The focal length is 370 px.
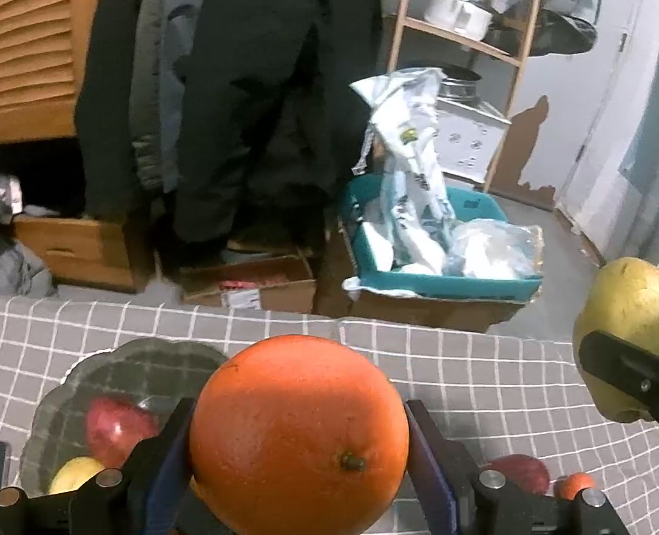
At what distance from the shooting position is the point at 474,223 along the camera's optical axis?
24.08 inches

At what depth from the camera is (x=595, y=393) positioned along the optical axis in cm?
13.1

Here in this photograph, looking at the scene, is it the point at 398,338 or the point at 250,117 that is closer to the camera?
the point at 398,338

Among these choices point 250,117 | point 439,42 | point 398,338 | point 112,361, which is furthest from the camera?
point 439,42

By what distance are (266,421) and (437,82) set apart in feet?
2.17

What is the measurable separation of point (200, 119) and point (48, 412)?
397 mm

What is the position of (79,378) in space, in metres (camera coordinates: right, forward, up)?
(-0.231, 0.277, -0.099)

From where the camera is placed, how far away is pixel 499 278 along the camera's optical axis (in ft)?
2.04

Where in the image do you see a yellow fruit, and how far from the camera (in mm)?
[74, 475], 200 mm

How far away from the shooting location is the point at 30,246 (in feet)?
2.30

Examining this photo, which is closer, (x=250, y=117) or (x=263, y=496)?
(x=263, y=496)

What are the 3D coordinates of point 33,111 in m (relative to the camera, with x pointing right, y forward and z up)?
(-0.555, 0.501, 0.324)

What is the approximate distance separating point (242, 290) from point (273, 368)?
647 mm

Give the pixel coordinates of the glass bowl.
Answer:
(59, 414)

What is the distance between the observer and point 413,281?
0.56 metres

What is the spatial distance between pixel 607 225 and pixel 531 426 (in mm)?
1650

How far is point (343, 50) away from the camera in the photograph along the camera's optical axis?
1.642ft

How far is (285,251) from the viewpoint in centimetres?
89.1

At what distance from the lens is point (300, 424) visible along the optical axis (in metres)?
0.08
